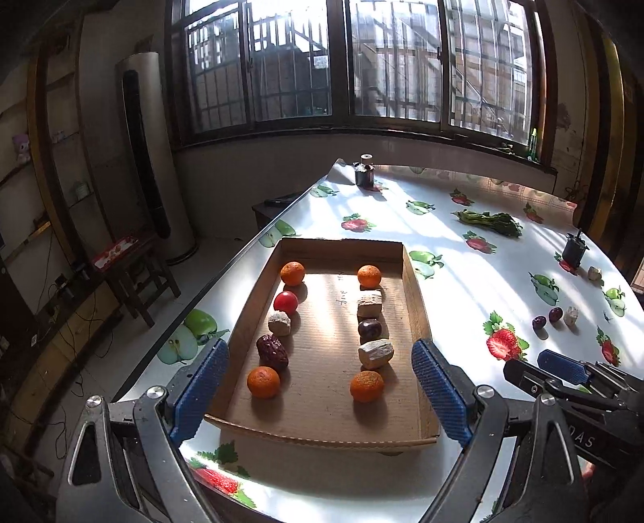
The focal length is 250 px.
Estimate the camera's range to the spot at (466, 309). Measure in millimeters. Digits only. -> 304
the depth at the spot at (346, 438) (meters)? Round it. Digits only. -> 0.19
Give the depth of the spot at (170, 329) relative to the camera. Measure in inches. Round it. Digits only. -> 11
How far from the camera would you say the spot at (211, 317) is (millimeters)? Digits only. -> 302
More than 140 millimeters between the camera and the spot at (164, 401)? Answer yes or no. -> no
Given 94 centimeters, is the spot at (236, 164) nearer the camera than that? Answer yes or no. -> no
